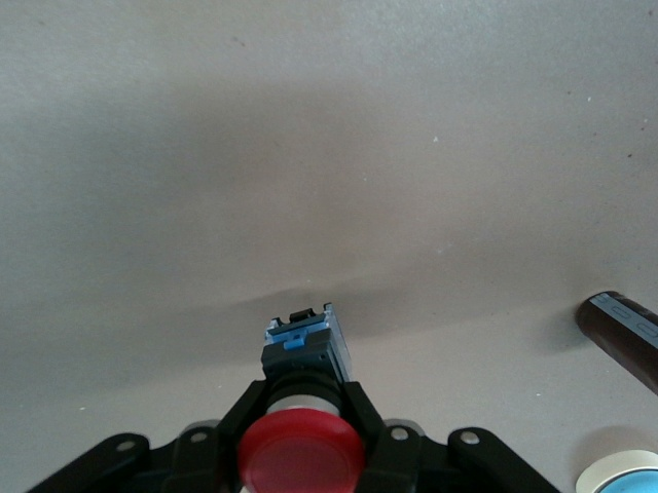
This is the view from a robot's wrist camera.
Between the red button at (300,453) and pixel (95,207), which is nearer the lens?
The red button at (300,453)

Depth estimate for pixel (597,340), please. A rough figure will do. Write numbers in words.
Twenty-one centimetres

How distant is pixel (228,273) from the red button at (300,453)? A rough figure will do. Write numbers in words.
Eleven centimetres

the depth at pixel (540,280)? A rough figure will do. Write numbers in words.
Twenty-one centimetres

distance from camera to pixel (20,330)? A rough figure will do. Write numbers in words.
Twenty-one centimetres

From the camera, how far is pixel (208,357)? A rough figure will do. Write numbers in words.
Twenty-two centimetres

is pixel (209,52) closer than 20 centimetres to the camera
Yes

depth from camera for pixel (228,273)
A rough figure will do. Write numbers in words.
Twenty centimetres

